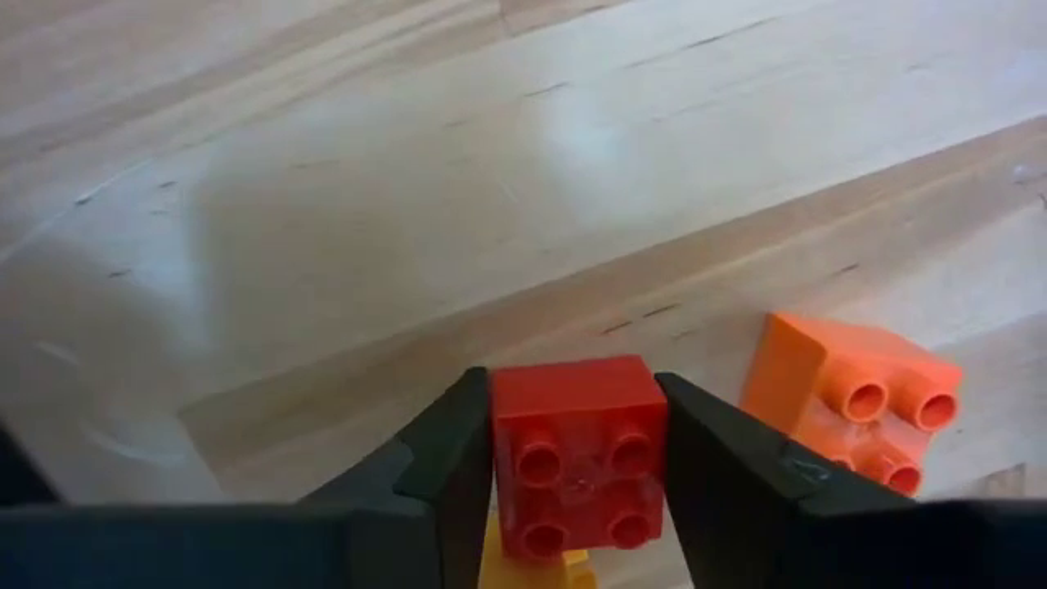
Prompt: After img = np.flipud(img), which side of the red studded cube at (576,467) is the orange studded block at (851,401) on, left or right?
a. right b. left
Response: a. right

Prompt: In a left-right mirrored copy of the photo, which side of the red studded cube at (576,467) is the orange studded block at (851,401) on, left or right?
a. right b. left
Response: b. left

